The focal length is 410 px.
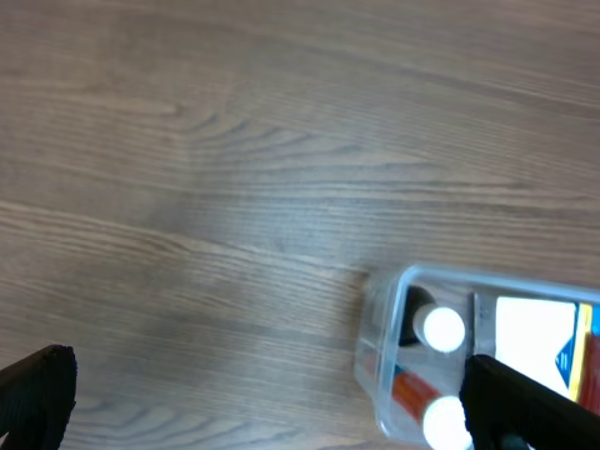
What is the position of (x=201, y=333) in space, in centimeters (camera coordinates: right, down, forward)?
(-9.2, 10.1, 37.2)

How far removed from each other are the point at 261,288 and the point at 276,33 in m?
0.25

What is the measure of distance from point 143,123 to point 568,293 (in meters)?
0.45

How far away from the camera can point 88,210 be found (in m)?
0.36

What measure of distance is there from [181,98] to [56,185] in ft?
0.47

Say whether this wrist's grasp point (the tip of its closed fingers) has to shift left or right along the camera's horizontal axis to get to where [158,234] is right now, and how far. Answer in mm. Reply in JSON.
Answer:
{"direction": "left", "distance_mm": 125}

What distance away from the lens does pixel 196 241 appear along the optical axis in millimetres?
377

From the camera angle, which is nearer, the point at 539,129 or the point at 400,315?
the point at 400,315

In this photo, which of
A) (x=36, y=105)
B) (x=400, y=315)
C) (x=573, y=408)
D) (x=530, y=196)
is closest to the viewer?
(x=573, y=408)

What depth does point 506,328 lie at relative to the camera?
1.238ft

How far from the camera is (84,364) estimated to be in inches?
13.85

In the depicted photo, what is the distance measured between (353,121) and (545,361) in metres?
0.29

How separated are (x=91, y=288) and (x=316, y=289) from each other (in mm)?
210

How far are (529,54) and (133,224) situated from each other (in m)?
0.45

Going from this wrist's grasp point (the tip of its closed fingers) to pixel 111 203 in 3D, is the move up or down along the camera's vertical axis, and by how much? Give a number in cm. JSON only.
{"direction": "up", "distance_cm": 5.4}

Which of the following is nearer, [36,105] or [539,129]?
[36,105]

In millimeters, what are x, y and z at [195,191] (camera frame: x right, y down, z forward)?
(-100, -31, 379)

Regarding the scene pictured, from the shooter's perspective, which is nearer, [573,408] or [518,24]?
[573,408]

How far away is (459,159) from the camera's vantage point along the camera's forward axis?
1.412 ft

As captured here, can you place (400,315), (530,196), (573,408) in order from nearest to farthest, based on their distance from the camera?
(573,408), (400,315), (530,196)

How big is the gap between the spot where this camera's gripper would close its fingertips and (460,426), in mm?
224

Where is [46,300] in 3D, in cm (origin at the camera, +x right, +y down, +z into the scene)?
(-23.0, 6.9, 34.9)

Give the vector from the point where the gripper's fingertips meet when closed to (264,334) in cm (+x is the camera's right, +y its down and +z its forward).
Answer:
(-2.6, 7.0, 28.8)

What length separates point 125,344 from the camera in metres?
0.36

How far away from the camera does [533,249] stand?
1.440ft

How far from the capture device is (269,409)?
1.244 feet

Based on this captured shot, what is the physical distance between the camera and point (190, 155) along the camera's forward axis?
1.249ft
